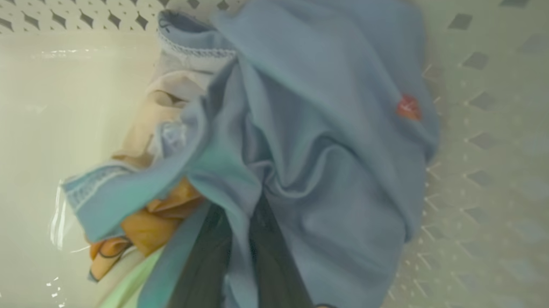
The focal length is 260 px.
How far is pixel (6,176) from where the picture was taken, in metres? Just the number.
0.128
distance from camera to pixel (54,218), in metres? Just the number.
0.141
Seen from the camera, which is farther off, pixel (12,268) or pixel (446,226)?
pixel (446,226)
